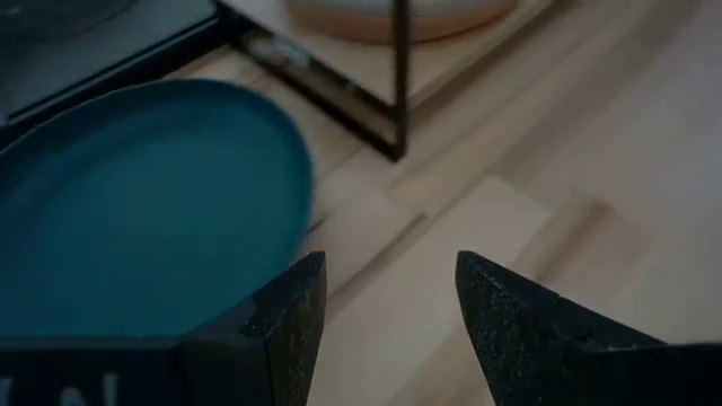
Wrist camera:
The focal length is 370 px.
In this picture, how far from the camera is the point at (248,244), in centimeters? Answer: 19.4
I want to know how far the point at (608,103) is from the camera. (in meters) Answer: 0.252
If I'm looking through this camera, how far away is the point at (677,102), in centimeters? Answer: 25.0
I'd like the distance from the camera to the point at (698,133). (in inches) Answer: 9.2
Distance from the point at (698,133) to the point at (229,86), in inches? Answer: 11.9
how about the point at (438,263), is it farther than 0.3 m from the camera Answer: No
